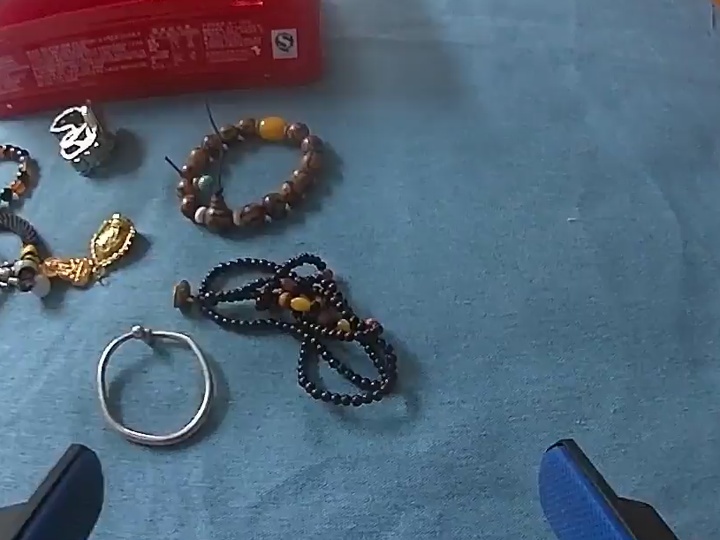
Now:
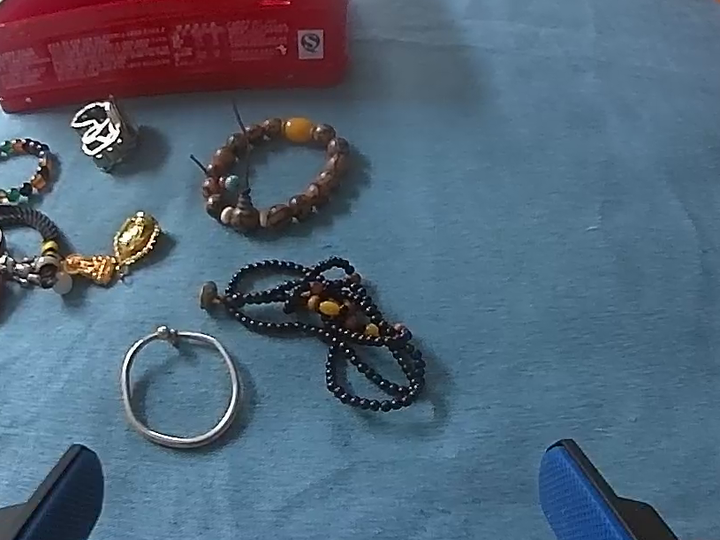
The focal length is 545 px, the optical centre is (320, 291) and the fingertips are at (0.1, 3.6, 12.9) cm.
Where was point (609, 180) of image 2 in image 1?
[591, 172]
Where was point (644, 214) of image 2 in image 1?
[626, 205]
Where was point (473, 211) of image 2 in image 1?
[452, 205]
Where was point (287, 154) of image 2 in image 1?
[261, 153]
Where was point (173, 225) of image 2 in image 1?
[150, 226]
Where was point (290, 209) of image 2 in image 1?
[263, 207]
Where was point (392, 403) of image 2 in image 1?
[363, 397]
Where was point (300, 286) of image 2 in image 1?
[271, 283]
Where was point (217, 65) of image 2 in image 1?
[193, 67]
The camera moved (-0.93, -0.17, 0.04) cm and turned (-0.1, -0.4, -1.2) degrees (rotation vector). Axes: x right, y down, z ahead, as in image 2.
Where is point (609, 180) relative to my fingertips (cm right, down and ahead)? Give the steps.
Same point in image 1: (591, 172)
Lens distortion: too large to triangulate
Depth ≈ 27.9 cm
Right of the camera ≈ 16.7 cm
Down from the camera ≈ -6.4 cm
Offset = (right, down, depth) - fingertips = (16.7, -6.4, 27.9) - (0.1, 3.6, 12.9) = (16.6, -10.0, 15.0) cm
Is that point where the fingertips would close? no
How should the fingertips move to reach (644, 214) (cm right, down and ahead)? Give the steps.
Same point in image 1: (626, 205)
Lens distortion: too large to triangulate
Depth ≈ 26.3 cm
Right of the camera ≈ 18.1 cm
Down from the camera ≈ -4.3 cm
Offset = (right, down, depth) - fingertips = (18.1, -4.3, 26.3) - (0.1, 3.6, 12.9) = (18.0, -7.9, 13.4) cm
Is that point where the fingertips would close? no
